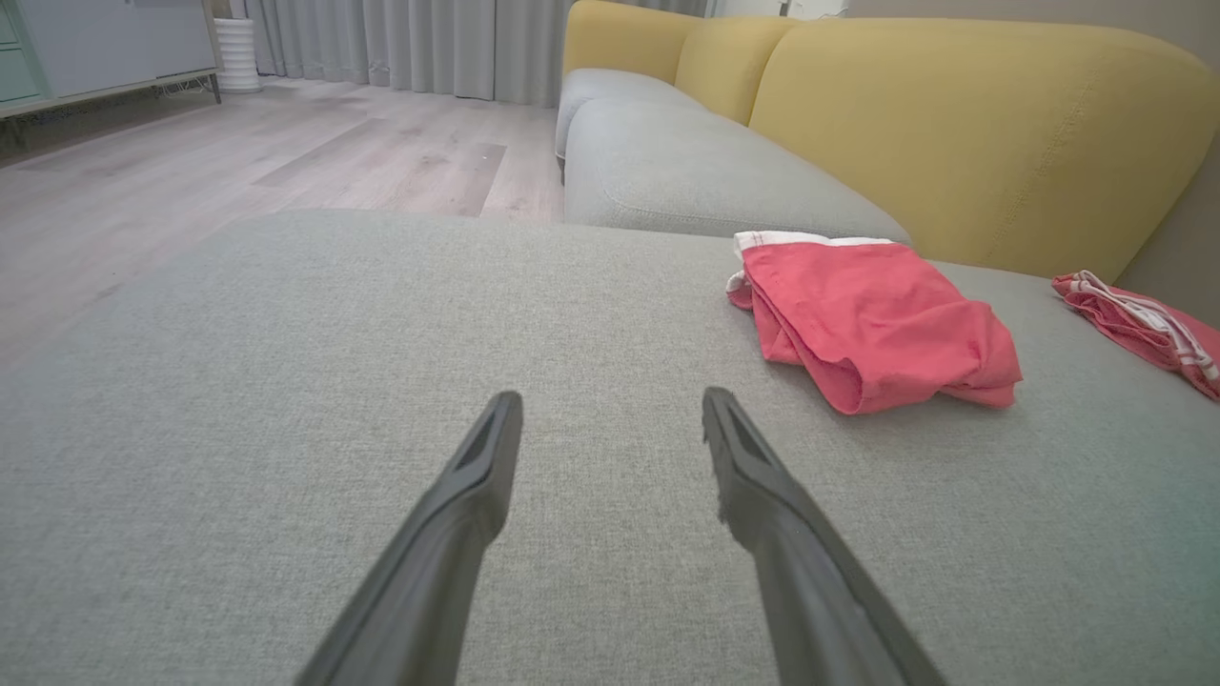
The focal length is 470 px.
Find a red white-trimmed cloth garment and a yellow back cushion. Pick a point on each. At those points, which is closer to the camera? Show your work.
Red white-trimmed cloth garment: pixel (865, 317), depth ≈ 28.3 cm
Yellow back cushion: pixel (1018, 131), depth ≈ 65.0 cm
Comparison: 28.3 < 65.0
Answer: red white-trimmed cloth garment
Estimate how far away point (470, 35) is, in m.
3.213
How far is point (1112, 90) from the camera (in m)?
0.571
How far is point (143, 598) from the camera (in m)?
0.155
